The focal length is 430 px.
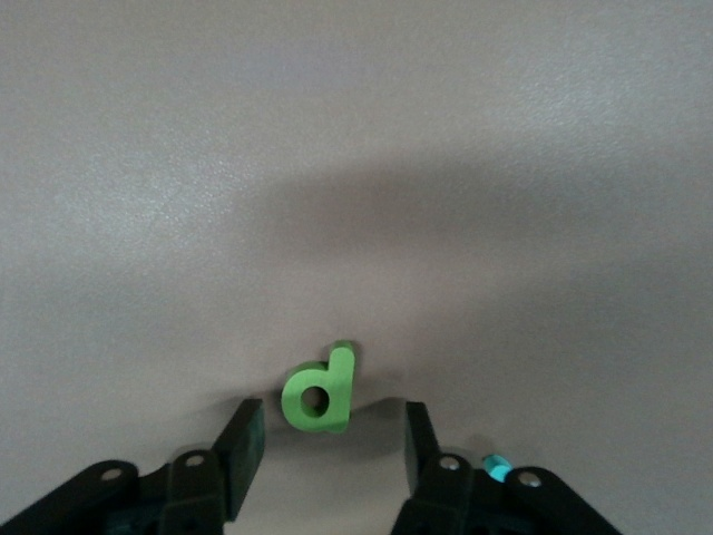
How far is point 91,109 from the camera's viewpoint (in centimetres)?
14.1

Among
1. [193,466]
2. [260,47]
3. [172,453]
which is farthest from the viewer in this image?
[172,453]

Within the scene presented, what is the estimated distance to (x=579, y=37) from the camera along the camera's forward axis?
144mm

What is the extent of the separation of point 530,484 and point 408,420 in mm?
48

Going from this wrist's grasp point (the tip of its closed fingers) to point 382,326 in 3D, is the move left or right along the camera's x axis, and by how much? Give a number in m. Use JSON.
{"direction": "right", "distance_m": 0.019}

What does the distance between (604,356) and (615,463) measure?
4.6cm

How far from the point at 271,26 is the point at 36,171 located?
0.301ft

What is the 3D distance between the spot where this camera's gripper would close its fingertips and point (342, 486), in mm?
21

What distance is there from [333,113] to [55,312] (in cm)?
12.0

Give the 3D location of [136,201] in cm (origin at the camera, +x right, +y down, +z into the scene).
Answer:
(-7.6, -2.4, 14.6)

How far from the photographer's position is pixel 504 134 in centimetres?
14.8

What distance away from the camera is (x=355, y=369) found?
0.522 ft

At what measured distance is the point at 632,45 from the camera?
0.145 meters

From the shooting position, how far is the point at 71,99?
14.0 cm

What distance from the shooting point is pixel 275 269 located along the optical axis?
0.152 metres

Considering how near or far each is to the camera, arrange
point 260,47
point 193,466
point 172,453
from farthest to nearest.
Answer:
1. point 172,453
2. point 260,47
3. point 193,466

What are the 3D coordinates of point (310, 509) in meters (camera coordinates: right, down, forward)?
(-0.019, 0.093, 0.168)

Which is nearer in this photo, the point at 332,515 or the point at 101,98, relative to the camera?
the point at 101,98

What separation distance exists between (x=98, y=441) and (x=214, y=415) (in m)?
0.044

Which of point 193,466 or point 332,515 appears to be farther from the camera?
point 332,515

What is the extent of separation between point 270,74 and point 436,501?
0.134m

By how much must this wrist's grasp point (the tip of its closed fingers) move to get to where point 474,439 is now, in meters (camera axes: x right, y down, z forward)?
(0.054, 0.002, 0.002)

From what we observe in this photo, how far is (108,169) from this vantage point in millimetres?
144

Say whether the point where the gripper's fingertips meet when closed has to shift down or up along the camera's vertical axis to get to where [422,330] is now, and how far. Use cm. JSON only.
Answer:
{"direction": "up", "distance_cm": 4.1}

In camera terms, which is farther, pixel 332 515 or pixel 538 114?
pixel 332 515

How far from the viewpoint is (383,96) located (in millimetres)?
144

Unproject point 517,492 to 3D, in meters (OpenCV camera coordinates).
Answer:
(0.038, 0.053, 0.103)
